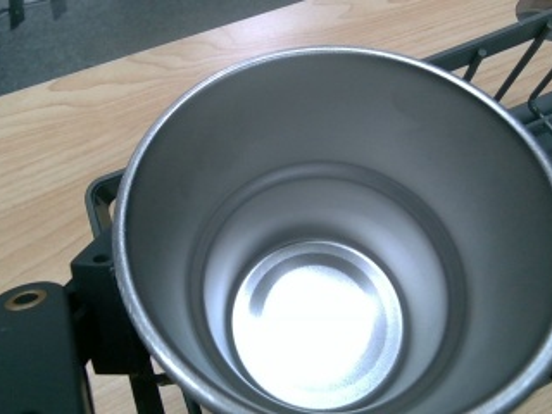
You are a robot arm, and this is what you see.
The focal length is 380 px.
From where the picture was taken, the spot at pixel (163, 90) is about 24.8 centimetres away.
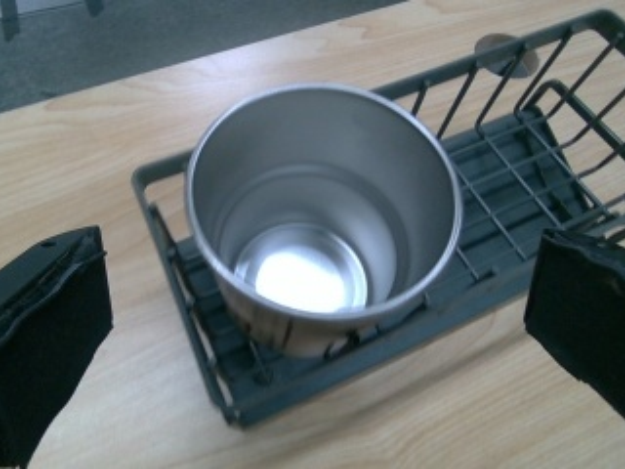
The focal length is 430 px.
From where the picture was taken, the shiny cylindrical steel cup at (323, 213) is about 17.7 centimetres away.
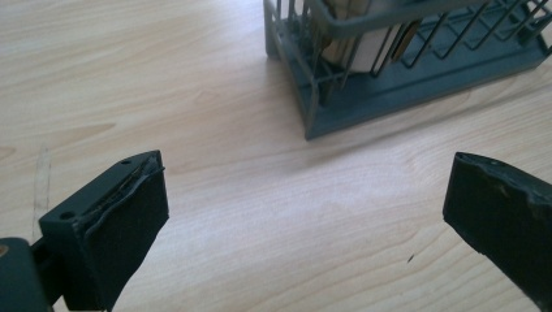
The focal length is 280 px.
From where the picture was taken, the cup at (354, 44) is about 16.5 centimetres away.
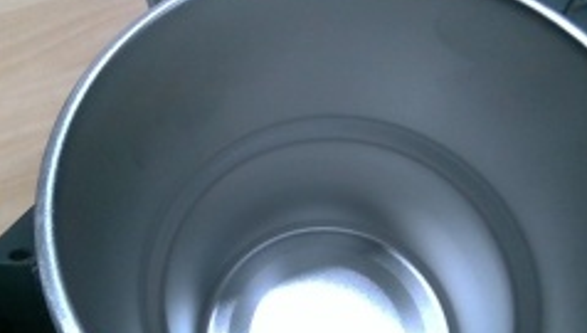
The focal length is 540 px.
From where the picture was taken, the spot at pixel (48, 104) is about 27.2 centimetres away.
